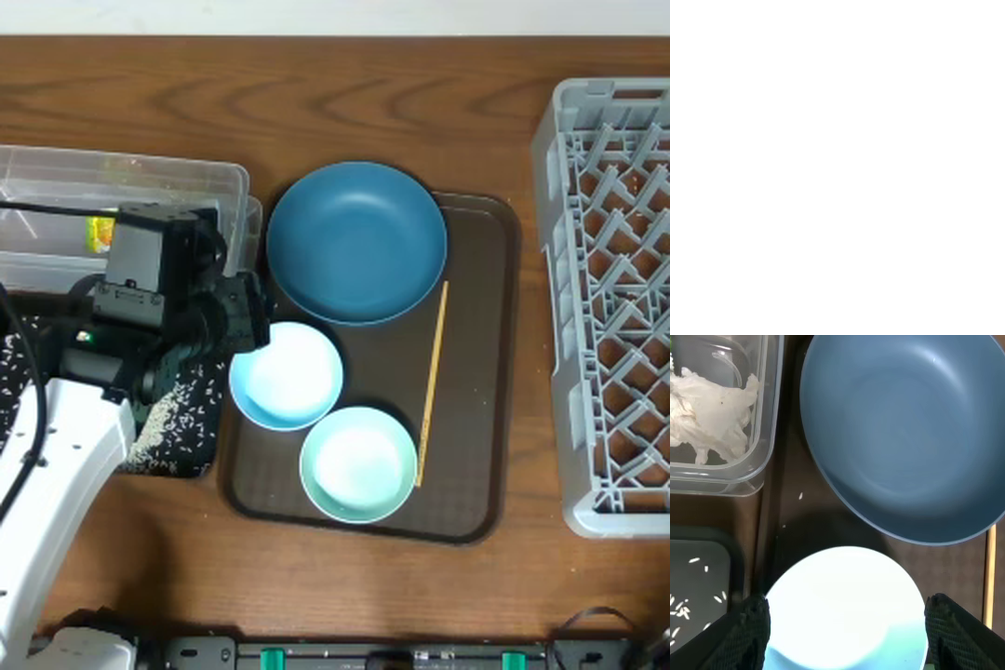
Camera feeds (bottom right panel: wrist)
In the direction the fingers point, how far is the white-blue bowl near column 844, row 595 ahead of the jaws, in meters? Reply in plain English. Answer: The white-blue bowl near column 844, row 595 lies ahead of the gripper tips, along the gripper axis, by 0.110 meters.
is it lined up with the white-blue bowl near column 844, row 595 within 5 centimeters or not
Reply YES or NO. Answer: NO.
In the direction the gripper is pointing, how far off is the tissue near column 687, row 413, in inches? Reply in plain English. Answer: The axial distance from the jaws to the tissue near column 687, row 413 is 4.5 inches.
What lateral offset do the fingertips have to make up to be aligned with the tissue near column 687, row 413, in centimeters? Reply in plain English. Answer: The left/right displacement of the tissue near column 687, row 413 relative to the tool tip is 9.5 centimeters to the left.
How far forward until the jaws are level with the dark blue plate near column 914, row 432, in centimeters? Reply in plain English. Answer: Looking down the gripper's axis, the fingertips are behind the dark blue plate near column 914, row 432 by 20.7 centimeters.
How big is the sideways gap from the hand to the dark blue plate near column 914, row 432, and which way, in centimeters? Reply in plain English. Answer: For the fingers to line up with the dark blue plate near column 914, row 432, the hand should shift 6.2 centimeters to the right.
